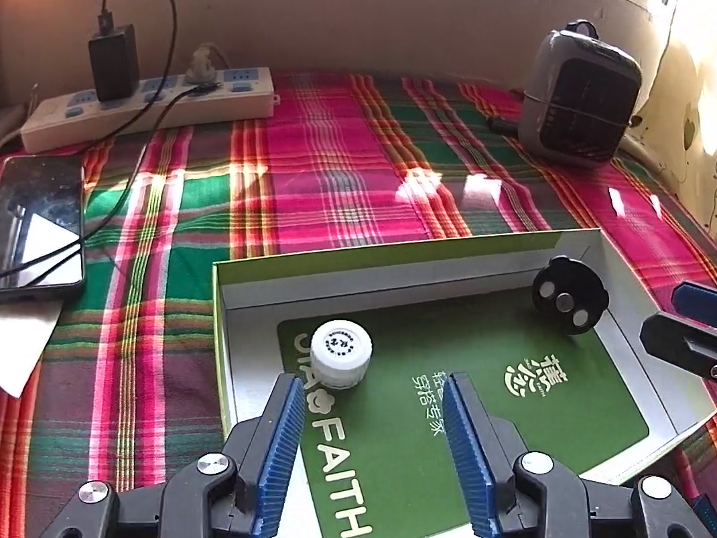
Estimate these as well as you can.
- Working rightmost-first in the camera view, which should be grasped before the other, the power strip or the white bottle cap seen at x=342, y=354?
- the white bottle cap
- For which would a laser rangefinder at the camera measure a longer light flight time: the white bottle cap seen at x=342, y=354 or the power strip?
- the power strip
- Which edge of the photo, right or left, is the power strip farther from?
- right
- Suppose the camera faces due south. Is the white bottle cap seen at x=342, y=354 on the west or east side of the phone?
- west
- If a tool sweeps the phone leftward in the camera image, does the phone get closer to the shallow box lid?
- no
